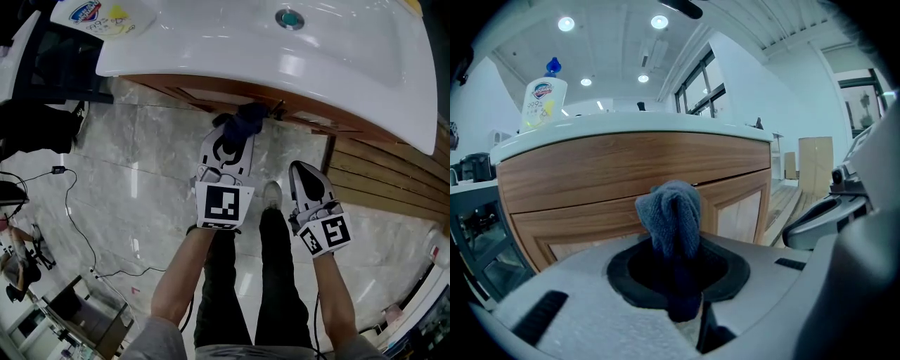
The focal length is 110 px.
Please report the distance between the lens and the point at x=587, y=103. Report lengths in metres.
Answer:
3.62 m
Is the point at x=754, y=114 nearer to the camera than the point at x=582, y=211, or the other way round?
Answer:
The point at x=582, y=211
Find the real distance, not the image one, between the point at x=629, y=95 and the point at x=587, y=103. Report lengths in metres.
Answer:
2.12 m
